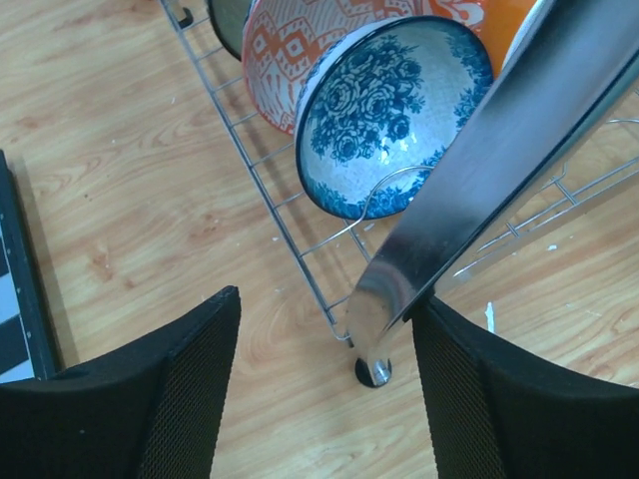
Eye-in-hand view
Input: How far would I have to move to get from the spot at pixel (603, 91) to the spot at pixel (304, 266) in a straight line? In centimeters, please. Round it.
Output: 25 cm
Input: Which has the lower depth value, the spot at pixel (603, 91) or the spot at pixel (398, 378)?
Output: the spot at pixel (603, 91)
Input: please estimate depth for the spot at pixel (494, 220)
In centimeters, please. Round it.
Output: 9 cm
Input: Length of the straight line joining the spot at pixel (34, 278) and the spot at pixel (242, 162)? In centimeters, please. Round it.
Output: 18 cm
